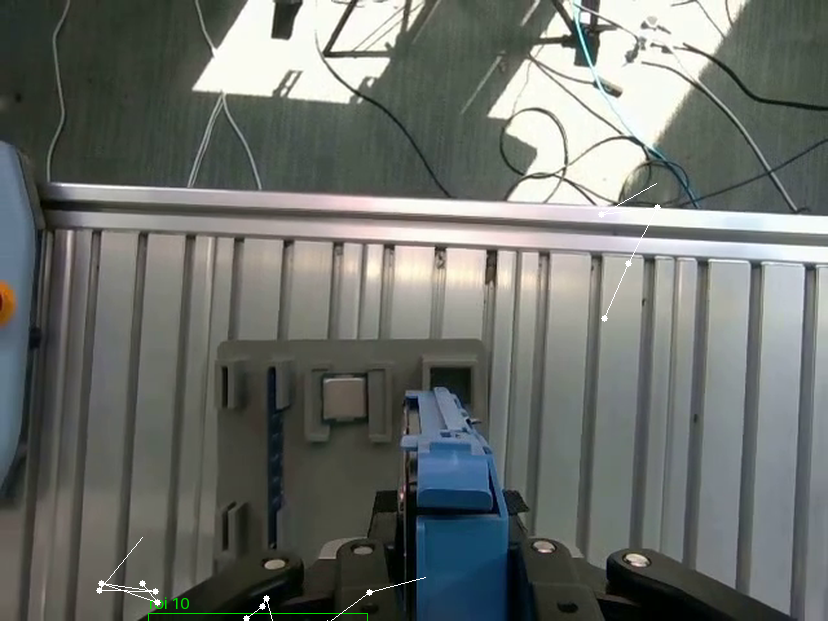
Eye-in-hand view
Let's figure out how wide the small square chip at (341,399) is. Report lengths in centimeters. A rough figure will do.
My estimate is 3 cm.
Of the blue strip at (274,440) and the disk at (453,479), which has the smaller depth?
the disk
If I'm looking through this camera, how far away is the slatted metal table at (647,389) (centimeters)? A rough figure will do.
It's about 39 cm away.
